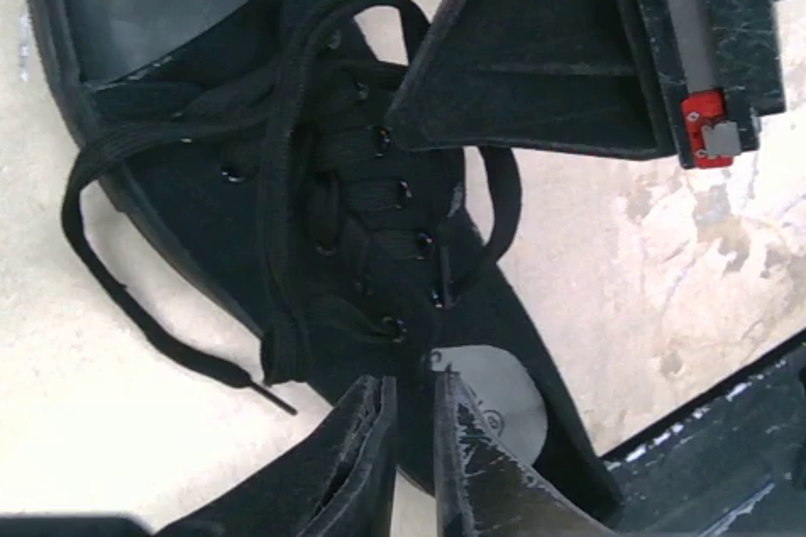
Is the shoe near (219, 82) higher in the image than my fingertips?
yes
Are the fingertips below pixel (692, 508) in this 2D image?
no
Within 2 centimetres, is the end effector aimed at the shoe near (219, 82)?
no
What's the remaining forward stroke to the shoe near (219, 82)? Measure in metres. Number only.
0.09
